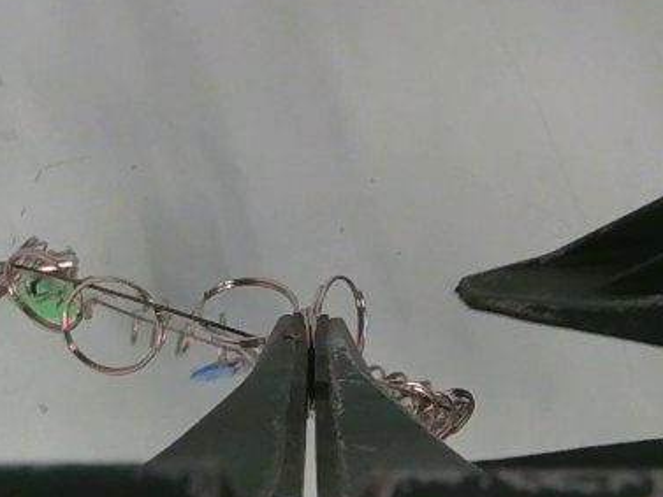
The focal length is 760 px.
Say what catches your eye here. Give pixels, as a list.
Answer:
- keyring (118, 324)

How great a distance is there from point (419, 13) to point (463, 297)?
0.963 ft

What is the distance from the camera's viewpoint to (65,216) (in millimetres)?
380

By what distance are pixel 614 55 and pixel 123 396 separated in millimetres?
380

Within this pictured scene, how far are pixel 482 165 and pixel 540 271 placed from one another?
0.25m

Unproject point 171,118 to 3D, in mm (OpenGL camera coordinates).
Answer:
(-86, 70, -404)

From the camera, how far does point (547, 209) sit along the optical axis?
1.556 ft

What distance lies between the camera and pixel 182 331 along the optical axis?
0.39 metres

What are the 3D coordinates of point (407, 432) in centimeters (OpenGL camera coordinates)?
(0.9, -2.1, -8.8)

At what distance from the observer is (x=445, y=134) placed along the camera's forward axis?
0.46 m

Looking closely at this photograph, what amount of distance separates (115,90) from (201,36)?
5.7cm

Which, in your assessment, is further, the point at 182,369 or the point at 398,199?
the point at 398,199

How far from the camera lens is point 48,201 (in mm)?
378

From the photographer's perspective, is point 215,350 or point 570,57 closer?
point 215,350

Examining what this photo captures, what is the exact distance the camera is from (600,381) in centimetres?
47.2

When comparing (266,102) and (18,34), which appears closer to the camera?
(18,34)

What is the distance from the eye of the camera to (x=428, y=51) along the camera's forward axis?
1.511ft

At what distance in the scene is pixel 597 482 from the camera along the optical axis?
0.04 metres
